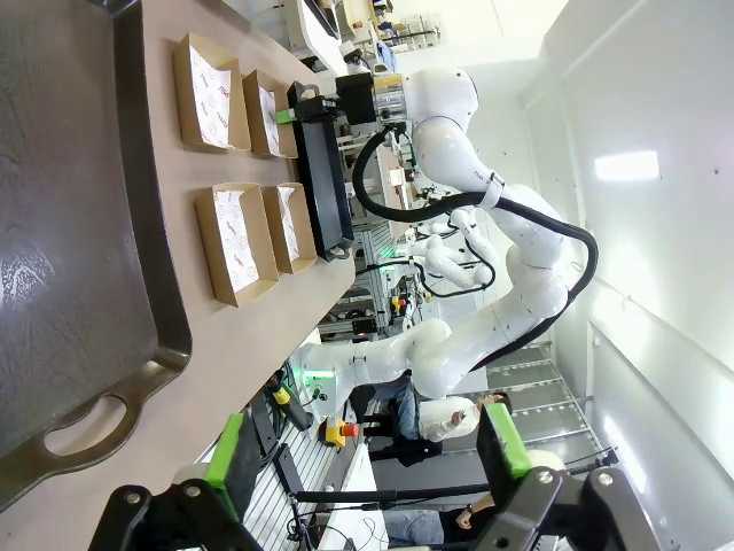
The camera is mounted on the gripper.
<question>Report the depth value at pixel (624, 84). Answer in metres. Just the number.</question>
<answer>2.465</answer>
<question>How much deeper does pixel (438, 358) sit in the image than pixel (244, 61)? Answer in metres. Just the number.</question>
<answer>0.361</answer>
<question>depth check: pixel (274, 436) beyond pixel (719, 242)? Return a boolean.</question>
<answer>false</answer>
